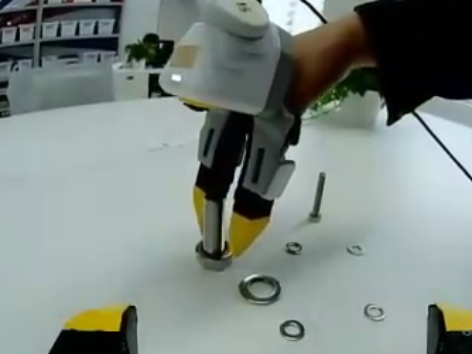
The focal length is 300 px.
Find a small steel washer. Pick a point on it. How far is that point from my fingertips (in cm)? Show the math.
Where the fingertips would meet: at (284, 319), depth ~ 11.6 cm
Small steel washer: at (252, 279), depth ~ 24.9 cm
Ahead = object depth - fingertip depth = 24.9 - 11.6 = 13.3 cm
Right of the fingertips ~ -2.4 cm
Down from the fingertips ~ 2.9 cm
Straight-line distance = sqrt(ahead**2 + right**2 + down**2) = sqrt(13.3**2 + (-2.4)**2 + 2.9**2) = 13.8 cm
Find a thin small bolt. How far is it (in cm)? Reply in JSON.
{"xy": [321, 180], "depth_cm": 34.3}
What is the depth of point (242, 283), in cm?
24.2
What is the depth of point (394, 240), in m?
0.34
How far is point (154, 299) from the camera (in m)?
0.21
